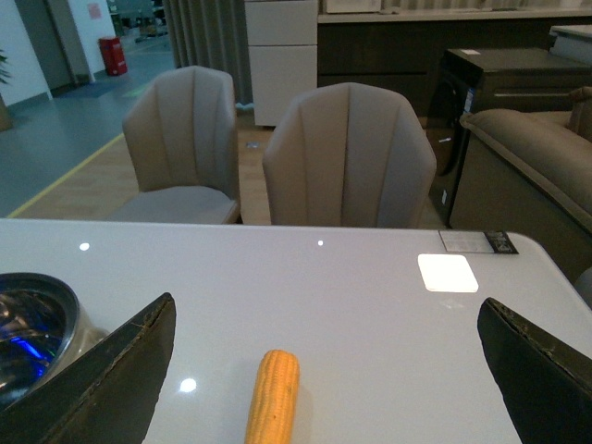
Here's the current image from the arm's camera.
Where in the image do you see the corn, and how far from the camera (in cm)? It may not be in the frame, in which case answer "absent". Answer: 274,395, 40 cm
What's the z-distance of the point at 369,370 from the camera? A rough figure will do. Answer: 49 cm
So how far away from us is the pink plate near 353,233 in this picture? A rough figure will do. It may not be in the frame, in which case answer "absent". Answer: absent
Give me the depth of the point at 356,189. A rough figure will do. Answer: 107 cm
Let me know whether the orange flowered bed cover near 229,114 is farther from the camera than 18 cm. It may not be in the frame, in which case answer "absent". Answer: absent
